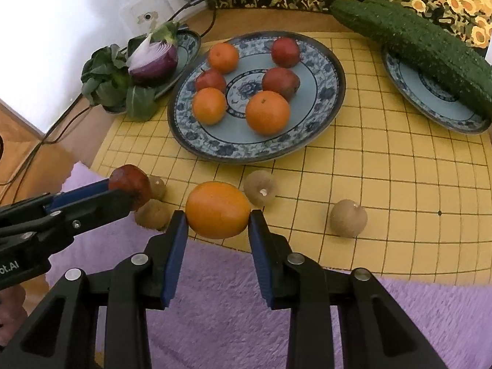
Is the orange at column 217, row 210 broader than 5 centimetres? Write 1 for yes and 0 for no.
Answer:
0
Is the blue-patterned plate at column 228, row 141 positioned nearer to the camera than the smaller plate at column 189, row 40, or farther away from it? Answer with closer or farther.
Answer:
closer
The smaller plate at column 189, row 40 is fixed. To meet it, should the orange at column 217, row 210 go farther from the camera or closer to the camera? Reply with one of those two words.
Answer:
farther
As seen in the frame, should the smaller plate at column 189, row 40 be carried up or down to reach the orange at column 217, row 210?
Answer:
down
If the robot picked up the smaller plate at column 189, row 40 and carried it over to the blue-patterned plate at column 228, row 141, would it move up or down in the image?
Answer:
down
